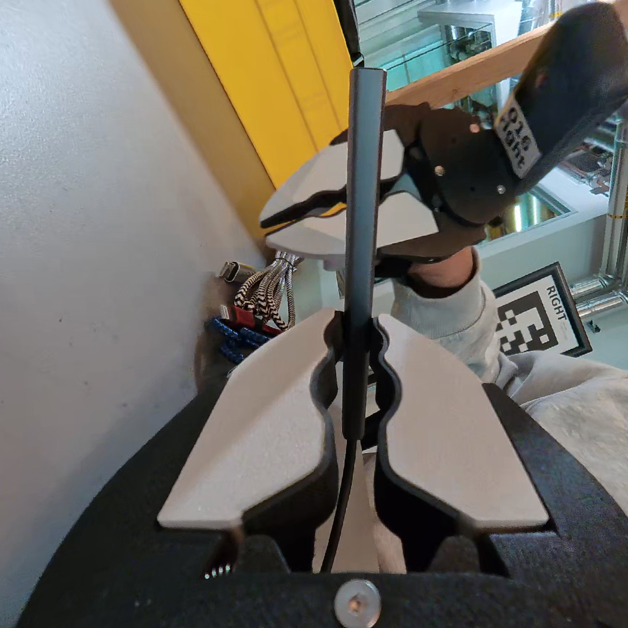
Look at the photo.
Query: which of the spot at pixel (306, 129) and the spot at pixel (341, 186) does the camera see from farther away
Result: spot at pixel (306, 129)
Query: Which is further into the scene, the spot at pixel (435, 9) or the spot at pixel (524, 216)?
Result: spot at pixel (435, 9)
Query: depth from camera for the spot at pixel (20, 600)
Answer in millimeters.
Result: 70
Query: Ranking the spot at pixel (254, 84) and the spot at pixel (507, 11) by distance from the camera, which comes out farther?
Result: spot at pixel (507, 11)
